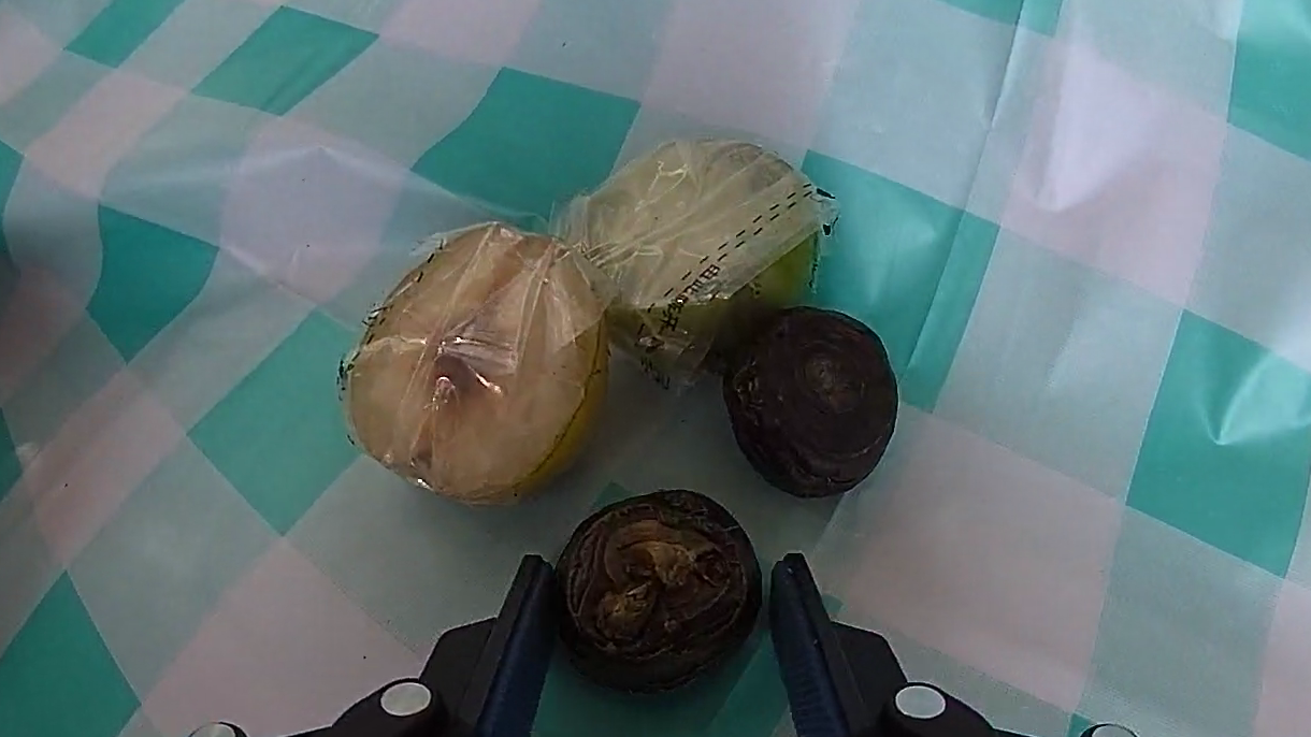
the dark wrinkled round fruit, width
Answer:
0.037m
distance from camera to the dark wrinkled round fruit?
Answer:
0.133m
